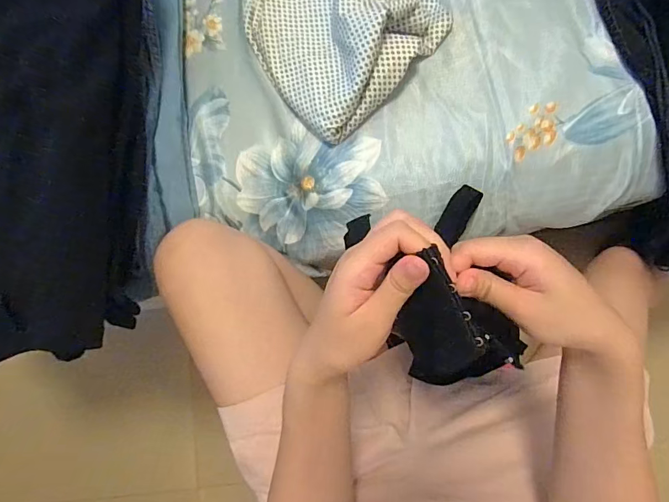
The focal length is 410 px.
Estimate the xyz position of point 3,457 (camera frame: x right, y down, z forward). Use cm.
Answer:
(-85.6, 53.2, 118.4)

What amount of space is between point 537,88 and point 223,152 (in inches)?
15.58

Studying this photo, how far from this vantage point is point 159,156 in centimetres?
50.6

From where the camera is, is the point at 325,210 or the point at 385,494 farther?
the point at 325,210

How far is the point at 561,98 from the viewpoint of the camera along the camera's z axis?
0.450 metres

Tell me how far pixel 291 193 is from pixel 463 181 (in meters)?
0.213

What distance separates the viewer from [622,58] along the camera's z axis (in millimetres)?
436

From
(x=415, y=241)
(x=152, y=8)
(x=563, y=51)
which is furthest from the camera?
(x=152, y=8)

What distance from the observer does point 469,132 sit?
472 mm

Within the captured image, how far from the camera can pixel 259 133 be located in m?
0.534

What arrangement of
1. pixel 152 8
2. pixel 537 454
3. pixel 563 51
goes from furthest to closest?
pixel 152 8, pixel 563 51, pixel 537 454

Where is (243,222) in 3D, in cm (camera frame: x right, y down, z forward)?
(-11.5, -3.8, 54.2)

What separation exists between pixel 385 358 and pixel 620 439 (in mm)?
282

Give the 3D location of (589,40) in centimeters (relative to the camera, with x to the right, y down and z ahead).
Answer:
(30.4, -25.1, 45.0)

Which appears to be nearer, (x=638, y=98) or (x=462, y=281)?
(x=462, y=281)

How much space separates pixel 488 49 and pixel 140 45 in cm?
42.6

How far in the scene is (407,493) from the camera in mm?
397

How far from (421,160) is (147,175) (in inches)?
12.50

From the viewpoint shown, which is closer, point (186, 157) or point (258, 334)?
point (258, 334)

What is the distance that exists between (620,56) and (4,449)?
1.580 meters

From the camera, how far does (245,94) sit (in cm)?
54.3

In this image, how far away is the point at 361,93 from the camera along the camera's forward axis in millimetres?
468

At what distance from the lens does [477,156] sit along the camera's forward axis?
46.8cm
